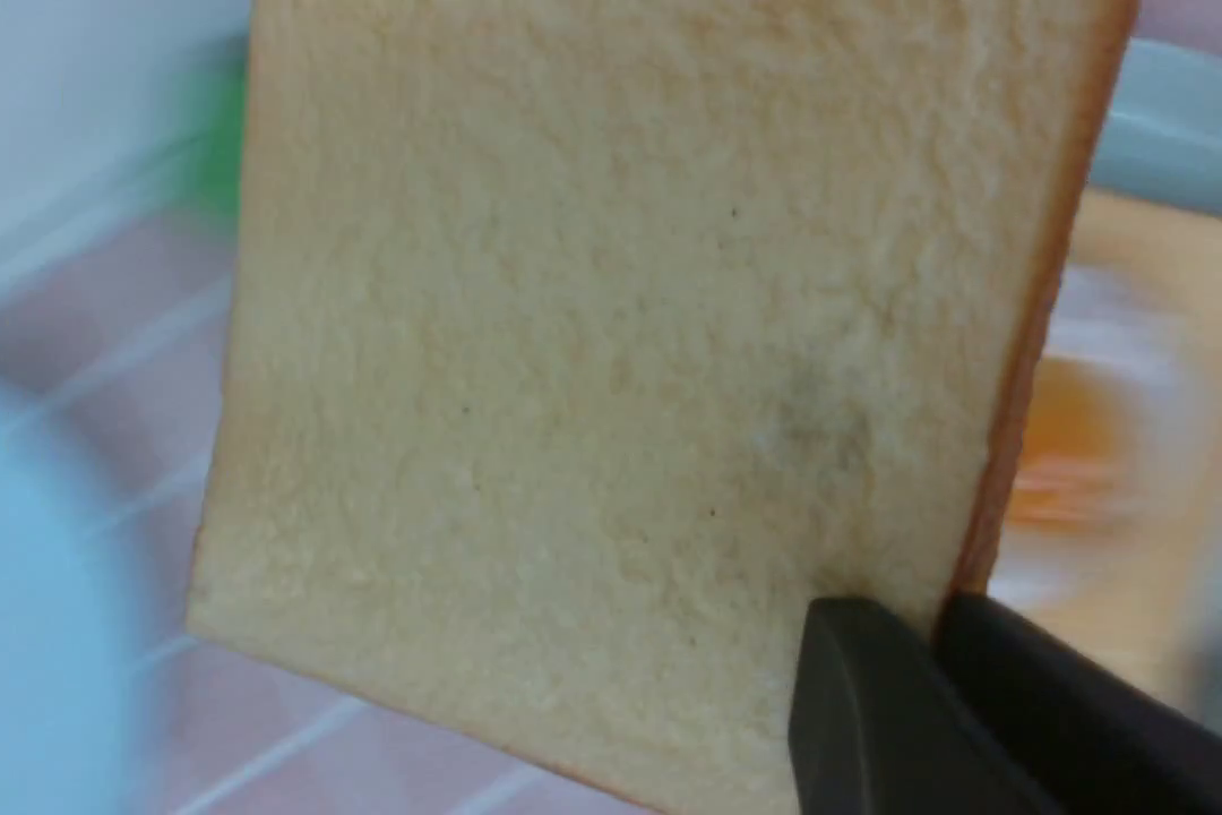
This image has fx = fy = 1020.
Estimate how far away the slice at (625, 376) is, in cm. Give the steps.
Physical size ≈ 9.3 cm
Opposite edges: (231, 334), (1022, 420)
Apparent size = √((1022 - 231)² + (420 - 334)²) = 796 px
Distance = focal length × physical size / apparent size = 1020 × 9.3 / 796 = 11.9 cm
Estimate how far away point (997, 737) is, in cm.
9.5
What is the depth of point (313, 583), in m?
0.131
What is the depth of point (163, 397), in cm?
29.8
